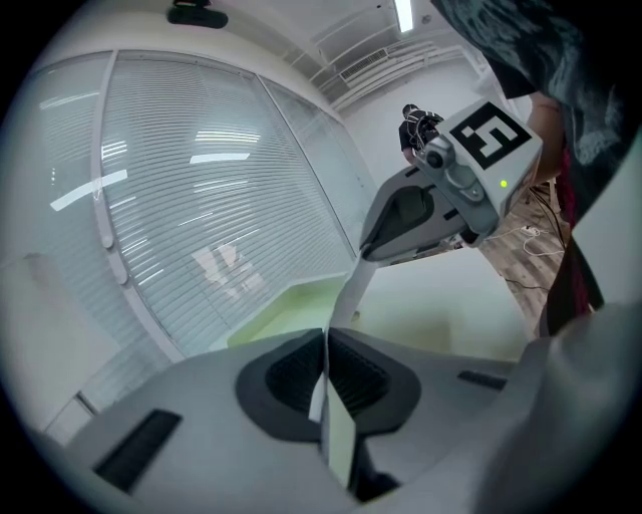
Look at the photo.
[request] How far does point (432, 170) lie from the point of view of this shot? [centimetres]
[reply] 11.5cm
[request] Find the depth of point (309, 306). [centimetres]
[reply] 37.2cm
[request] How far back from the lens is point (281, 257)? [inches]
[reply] 23.2in
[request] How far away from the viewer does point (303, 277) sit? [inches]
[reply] 25.8in
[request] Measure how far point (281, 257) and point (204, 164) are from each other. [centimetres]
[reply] 44.1cm
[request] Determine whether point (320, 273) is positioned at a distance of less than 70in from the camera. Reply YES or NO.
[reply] YES
